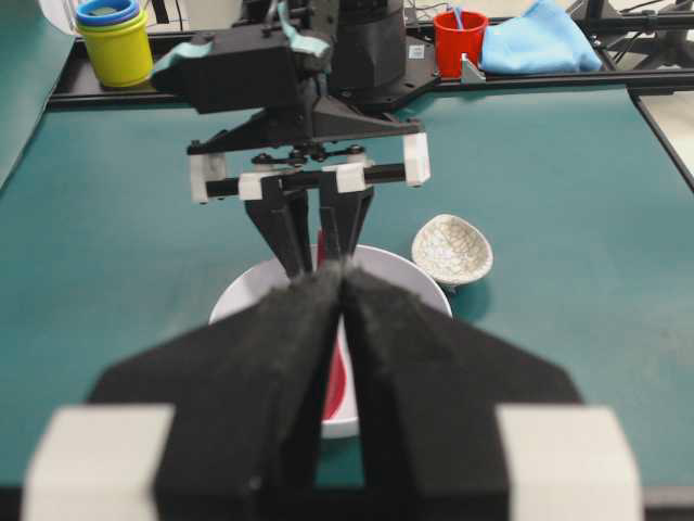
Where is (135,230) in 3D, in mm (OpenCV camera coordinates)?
(-175, -21, 602)

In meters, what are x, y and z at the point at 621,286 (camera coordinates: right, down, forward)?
(0.217, 0.024, 0.523)

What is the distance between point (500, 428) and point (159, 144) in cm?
68.8

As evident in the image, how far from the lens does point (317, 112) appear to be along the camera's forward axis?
37.8 centimetres

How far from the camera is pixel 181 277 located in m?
0.552

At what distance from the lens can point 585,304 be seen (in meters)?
0.510

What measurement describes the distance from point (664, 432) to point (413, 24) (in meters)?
0.629

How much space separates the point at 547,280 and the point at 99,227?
38.2 centimetres

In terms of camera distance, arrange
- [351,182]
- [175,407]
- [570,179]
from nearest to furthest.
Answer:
1. [175,407]
2. [351,182]
3. [570,179]

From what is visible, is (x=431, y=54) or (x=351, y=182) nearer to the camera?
(x=351, y=182)

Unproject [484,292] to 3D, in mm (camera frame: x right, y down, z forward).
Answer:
(112, 29, 524)

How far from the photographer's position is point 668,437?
417 millimetres

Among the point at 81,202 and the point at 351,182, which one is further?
the point at 81,202

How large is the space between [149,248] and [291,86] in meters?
0.285

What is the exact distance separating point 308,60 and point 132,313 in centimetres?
26.8

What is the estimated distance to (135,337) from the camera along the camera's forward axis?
50.3 centimetres

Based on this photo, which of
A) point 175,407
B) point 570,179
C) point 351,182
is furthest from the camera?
point 570,179

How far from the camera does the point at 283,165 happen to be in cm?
41.6

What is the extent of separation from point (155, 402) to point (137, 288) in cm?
48.9

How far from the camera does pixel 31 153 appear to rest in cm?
71.1

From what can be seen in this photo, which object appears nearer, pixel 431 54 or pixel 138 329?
pixel 138 329

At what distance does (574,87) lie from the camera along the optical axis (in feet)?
2.547

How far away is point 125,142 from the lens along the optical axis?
2.366ft
